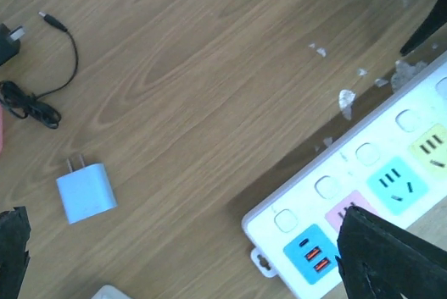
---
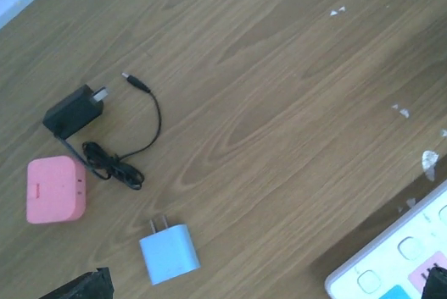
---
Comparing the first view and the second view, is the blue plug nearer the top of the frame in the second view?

No.

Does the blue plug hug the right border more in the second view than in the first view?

Yes.

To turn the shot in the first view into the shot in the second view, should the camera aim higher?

Yes.

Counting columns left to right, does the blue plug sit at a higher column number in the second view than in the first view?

Yes.

